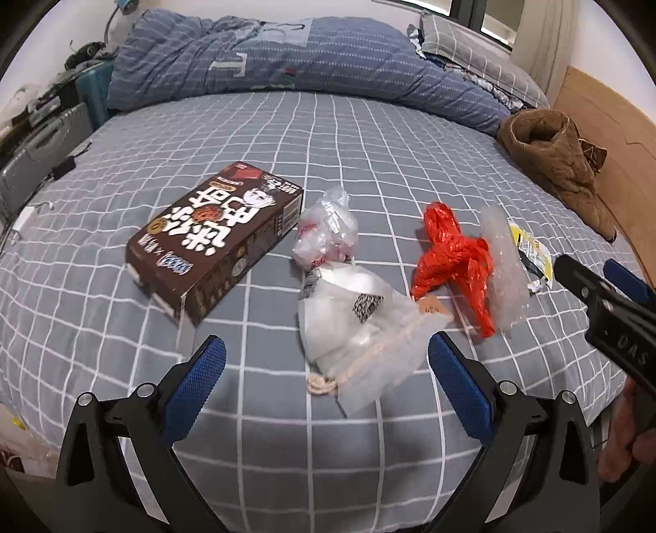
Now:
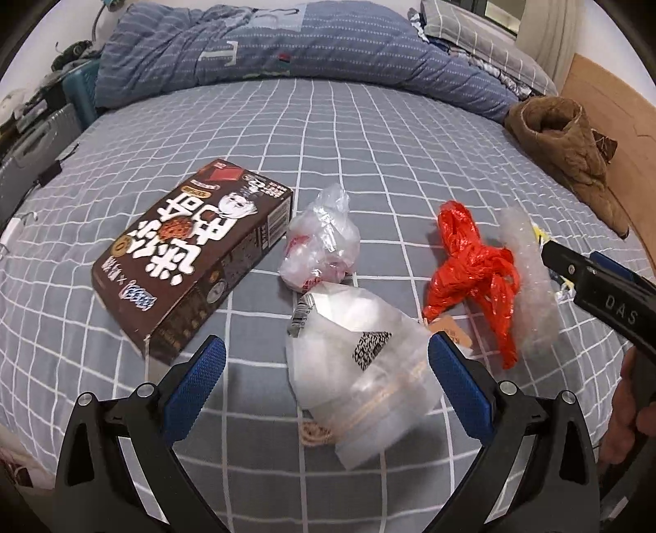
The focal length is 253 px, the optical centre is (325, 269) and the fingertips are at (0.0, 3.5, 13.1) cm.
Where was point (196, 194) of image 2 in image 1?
[223, 188]
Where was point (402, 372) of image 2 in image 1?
[393, 332]
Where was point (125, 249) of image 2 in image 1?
[161, 228]
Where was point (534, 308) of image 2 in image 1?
[506, 287]
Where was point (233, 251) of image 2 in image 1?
[257, 233]
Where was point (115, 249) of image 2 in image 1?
[151, 228]
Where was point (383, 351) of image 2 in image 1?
[378, 313]
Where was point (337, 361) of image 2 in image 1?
[340, 318]
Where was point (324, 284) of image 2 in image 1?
[329, 262]
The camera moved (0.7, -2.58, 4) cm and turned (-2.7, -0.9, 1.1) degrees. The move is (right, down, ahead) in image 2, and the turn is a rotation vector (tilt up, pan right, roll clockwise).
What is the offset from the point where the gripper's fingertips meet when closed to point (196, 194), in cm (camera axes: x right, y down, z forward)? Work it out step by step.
In image 1: (223, 188)
Lens distortion: too large to triangulate
Depth: about 17.4 cm
Right of the camera: about -10.1 cm
Down from the camera: about -5.9 cm
Offset = (right, down, depth) - fingertips = (-10.1, -5.9, 17.4) - (0.0, 3.5, 13.1) = (-10.1, -9.4, 4.3) cm
Between the fingers? no
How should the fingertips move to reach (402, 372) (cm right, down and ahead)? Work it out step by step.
In image 1: (393, 332)
Lens distortion: too large to triangulate
Depth: about 13.6 cm
Right of the camera: about 4.6 cm
Down from the camera: about 6.1 cm
Offset = (right, down, depth) - fingertips = (4.6, 6.1, 13.6) - (0.0, 3.5, 13.1) = (4.6, 2.6, 0.5) cm
Between the fingers? no
